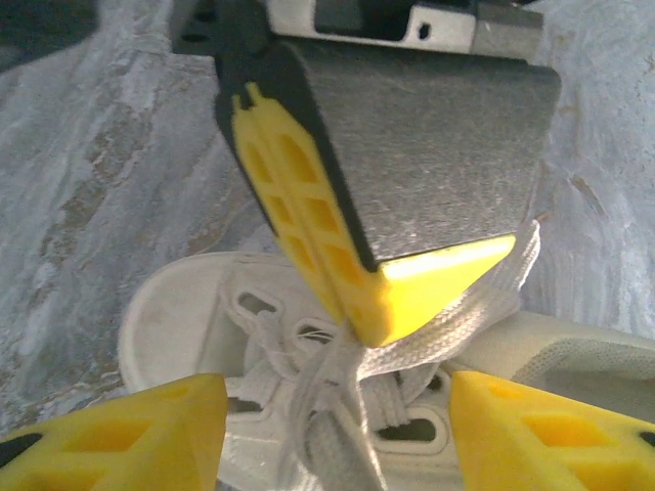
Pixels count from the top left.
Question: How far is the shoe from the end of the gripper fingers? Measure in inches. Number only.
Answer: 2.8

